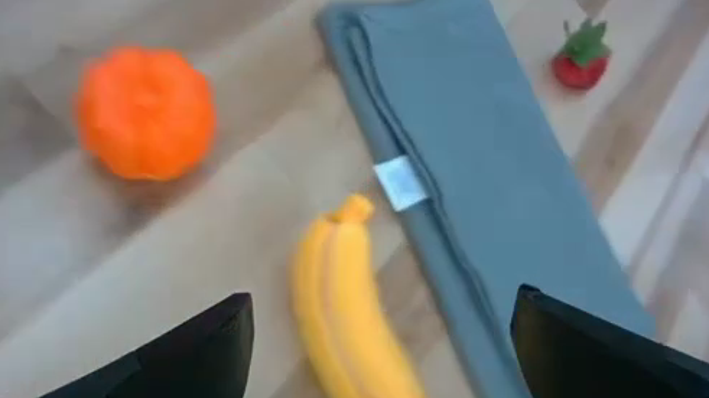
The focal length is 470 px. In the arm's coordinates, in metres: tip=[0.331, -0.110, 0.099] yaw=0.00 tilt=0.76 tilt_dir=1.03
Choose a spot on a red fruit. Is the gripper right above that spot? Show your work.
Red fruit: pixel (581, 59)
Spot straight below the gripper: (253, 336)
Gap right in the picture ≈ 0.195 m
Gap up in the picture ≈ 0.175 m
Picture right, in the arm's axes = (cos(yaw), sin(yaw)) = (cos(0.00), sin(0.00)) = (1.000, 0.000)
Picture up, in the arm's axes = (-sin(yaw), cos(yaw)) = (0.000, 1.000)
Move = gap right × picture right + gap up × picture up = 0.195 × (1.000, 0.000) + 0.175 × (0.000, 1.000) = (0.195, 0.175) m
New position = tip + move = (0.331, -0.110) + (0.195, 0.175) = (0.526, 0.065) m
Length of the move = √(0.195² + 0.175²) = 0.262 m
Lined up (within 0.02 m)? 0.262 ≥ 0.02, so no
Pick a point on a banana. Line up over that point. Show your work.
Banana: pixel (366, 374)
Spot straight below the gripper: (253, 336)
Gap right in the picture ≈ 0.034 m
Gap up in the picture ≈ -0.015 m
Picture right, in the arm's axes = (cos(yaw), sin(yaw)) = (cos(0.00), sin(0.00)) = (1.000, 0.000)
Picture up, in the arm's axes = (-sin(yaw), cos(yaw)) = (0.000, 1.000)
Move = gap right × picture right + gap up × picture up = 0.034 × (1.000, 0.000) + (-0.015) × (0.000, 1.000) = (0.034, -0.015) m
New position = tip + move = (0.331, -0.110) + (0.034, -0.015) = (0.365, -0.125) m
Length of the move = √(0.034² + (-0.015)²) = 0.037 m
Lined up before the move (within 0.02 m)? 0.037 ≥ 0.02, so no
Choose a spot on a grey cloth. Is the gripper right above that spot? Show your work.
Grey cloth: pixel (503, 231)
Spot straight below the gripper: (253, 336)
Gap right in the picture ≈ 0.132 m
Gap up in the picture ≈ 0.058 m
Picture right, in the arm's axes = (cos(yaw), sin(yaw)) = (cos(0.00), sin(0.00)) = (1.000, 0.000)
Picture up, in the arm's axes = (-sin(yaw), cos(yaw)) = (0.000, 1.000)
Move = gap right × picture right + gap up × picture up = 0.132 × (1.000, 0.000) + 0.058 × (0.000, 1.000) = (0.132, 0.058) m
New position = tip + move = (0.331, -0.110) + (0.132, 0.058) = (0.463, -0.052) m
Length of the move = √(0.132² + 0.058²) = 0.144 m
Lined up (within 0.02 m)? 0.144 ≥ 0.02, so no
